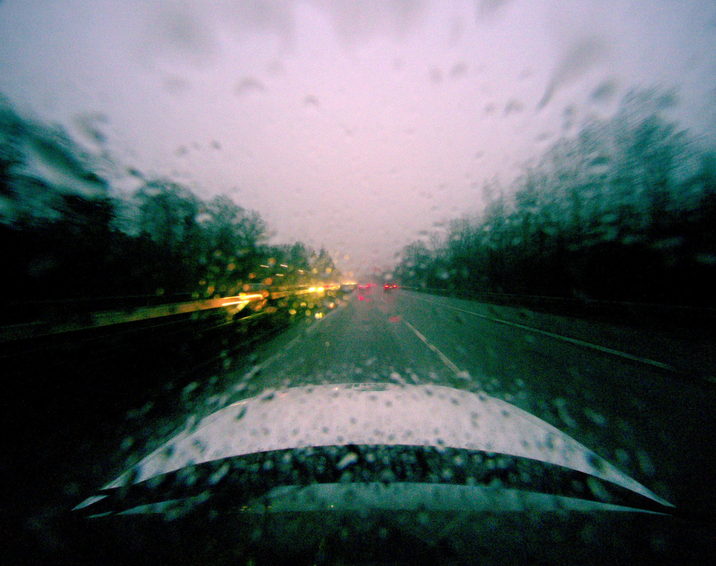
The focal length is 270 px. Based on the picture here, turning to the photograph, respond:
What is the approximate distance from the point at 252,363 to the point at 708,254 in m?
39.4

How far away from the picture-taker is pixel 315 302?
17957 millimetres

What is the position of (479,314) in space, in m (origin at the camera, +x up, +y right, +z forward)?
(-1.59, 5.58, 12.83)

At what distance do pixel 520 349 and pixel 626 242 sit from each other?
37.3m

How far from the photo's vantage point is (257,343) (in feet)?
23.0

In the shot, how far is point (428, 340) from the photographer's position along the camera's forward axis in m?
7.09

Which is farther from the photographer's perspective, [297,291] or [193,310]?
[297,291]

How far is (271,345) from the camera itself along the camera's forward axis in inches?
267

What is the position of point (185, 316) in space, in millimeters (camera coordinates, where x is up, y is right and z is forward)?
(-808, -4191, 6328)

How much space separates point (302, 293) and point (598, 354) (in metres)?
14.7

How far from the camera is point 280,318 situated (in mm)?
10030

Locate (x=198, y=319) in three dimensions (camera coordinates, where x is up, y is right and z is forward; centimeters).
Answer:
(-83, -363, 592)

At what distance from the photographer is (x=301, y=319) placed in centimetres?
1159

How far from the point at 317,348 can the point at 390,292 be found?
36.0 m

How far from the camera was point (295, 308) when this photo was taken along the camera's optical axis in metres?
13.5

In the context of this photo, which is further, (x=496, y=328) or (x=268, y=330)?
(x=496, y=328)

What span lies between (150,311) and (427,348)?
574cm

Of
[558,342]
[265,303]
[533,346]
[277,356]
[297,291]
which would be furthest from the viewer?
[297,291]

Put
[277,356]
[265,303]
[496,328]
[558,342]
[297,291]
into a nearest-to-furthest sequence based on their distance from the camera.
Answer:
[277,356]
[558,342]
[496,328]
[265,303]
[297,291]

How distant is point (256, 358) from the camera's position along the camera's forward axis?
5624mm

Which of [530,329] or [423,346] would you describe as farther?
[530,329]

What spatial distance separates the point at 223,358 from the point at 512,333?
304 inches

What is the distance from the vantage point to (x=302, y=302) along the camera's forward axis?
17507 mm
